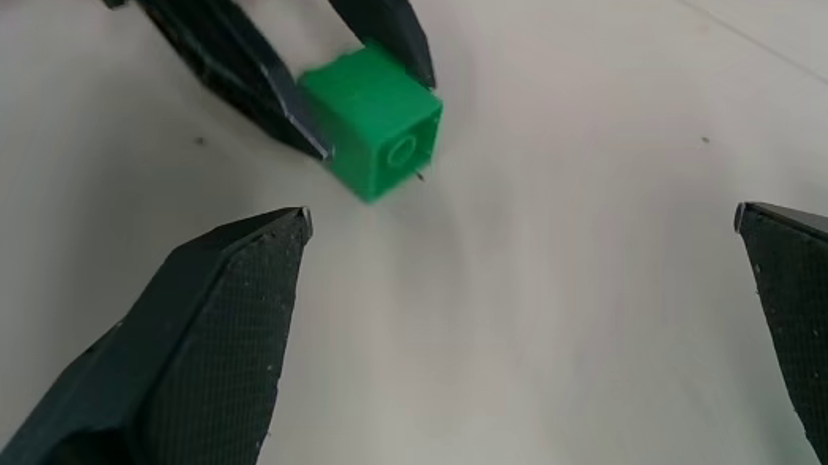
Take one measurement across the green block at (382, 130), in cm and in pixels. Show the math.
Real span ≈ 4.8 cm
Endpoints: (348, 54), (405, 181)
Span in pixels = √((405 - 348)² + (181 - 54)²) = 139 px
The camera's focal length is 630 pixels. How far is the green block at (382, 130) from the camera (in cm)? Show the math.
Distance = focal length · real span / span in pixels = 630 · 4.8 / 139 = 21.8 cm
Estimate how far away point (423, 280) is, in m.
0.20
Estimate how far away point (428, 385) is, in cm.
17.8
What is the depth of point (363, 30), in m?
0.23
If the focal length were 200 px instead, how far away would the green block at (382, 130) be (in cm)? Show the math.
Distance = focal length · real span / span in pixels = 200 · 4.8 / 139 = 6.9 cm
